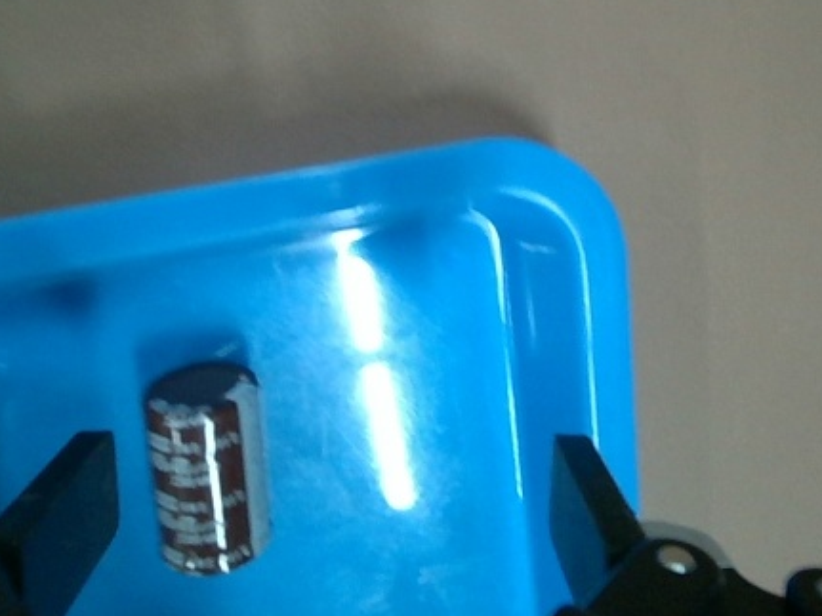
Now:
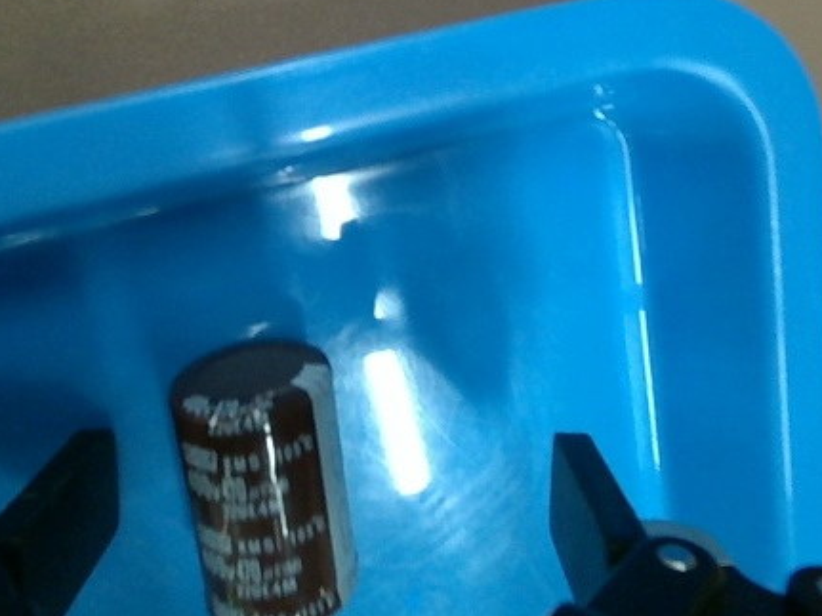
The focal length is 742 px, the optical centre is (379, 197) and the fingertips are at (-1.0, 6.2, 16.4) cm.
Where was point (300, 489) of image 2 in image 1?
[228, 470]
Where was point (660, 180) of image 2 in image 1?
[521, 265]
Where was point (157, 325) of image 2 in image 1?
[141, 344]
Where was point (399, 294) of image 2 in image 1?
[319, 335]
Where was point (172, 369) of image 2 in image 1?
[148, 377]
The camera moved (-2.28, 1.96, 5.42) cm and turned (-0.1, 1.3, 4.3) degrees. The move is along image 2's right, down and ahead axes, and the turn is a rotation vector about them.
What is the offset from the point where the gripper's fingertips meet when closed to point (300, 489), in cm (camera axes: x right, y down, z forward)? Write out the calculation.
Match in image 1: (228, 470)
Lens distortion: small
With the camera's turn undone = (228, 470) rotated by (0.1, -1.3, -4.3) degrees = (231, 481)
Disparity in x = 231 - 300 = -69 px
Pixels from centre = 231 - 379 = -148 px
Depth = (focal length * move right - pixels from centre * move ahead) / disparity = (742 * (-2.28) - (-148) * 5.42) / (-69) = (-1691.76 - (-802.16)) / (-69) = -889.6 / (-69) = 12.9 cm
Right of the camera = (x - centre x) * depth / focal length = (300 - 379) * 12.9 / 742 = -1.4 cm
Down from the camera = (y - centre y) * depth / focal length = (489 - 197) * 12.9 / 742 = 5.1 cm
From the fingertips = (right, down, depth) - fingertips = (-1.4, 5.1, 12.9) - (-1.0, 6.2, 16.4) = (-0.4, -1.1, -3.5) cm
Would closing now pinch that exact spot? maybe
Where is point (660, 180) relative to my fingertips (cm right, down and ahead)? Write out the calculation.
Match in image 1: (521, 265)
Lens distortion: small
With the camera's turn undone = (521, 265) rotated by (0.1, -1.3, -4.3) degrees = (508, 253)
Disparity in x = 508 - 660 = -152 px
Pixels from centre = 508 - 379 = 129 px
Depth = (focal length * move right - pixels from centre * move ahead) / disparity = (742 * (-2.28) - 129 * 5.42) / (-152) = (-1691.76 - 699.18) / (-152) = -2390.94 / (-152) = 15.7 cm
Right of the camera = (x - centre x) * depth / focal length = (660 - 379) * 15.7 / 742 = 5.9 cm
Down from the camera = (y - centre y) * depth / focal length = (180 - 197) * 15.7 / 742 = -0.4 cm
From the fingertips = (right, down, depth) - fingertips = (5.9, -0.4, 15.7) - (-1.0, 6.2, 16.4) = (6.9, -6.6, -0.7) cm
Would closing now pinch that exact spot? no
